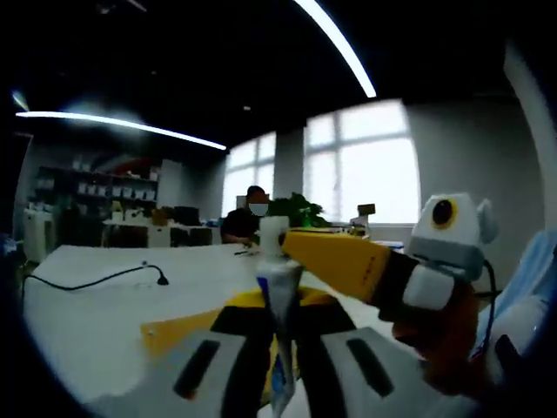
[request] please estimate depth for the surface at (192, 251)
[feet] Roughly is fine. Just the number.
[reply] 3
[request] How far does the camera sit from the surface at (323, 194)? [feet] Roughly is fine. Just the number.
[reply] 9
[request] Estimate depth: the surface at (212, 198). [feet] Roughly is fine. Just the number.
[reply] 15
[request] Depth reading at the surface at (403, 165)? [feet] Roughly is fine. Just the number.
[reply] 6
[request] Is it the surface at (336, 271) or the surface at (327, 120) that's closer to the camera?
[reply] surface at (336, 271)
